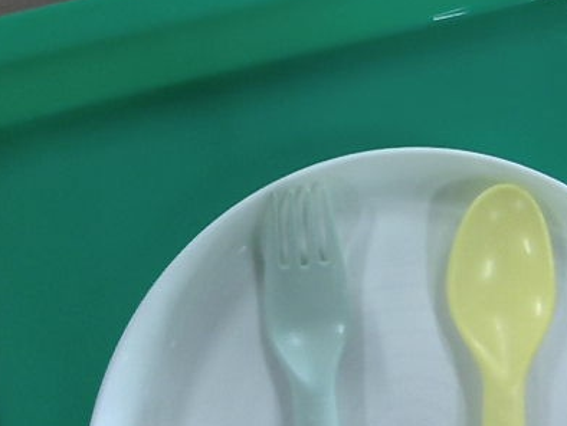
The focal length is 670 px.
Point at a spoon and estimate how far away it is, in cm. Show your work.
Pixel: (504, 292)
Endpoints: (455, 324), (550, 324)
Size in pixels = 550 − 455 = 95 px
Real size ≈ 2.9 cm
Distance = focal length × real size ÷ size in pixels = 670 × 2.9 ÷ 95 = 20.5 cm
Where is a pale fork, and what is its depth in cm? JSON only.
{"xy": [310, 308], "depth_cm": 20.1}
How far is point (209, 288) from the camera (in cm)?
20.0
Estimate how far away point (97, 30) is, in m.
0.194
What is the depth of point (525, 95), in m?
0.226
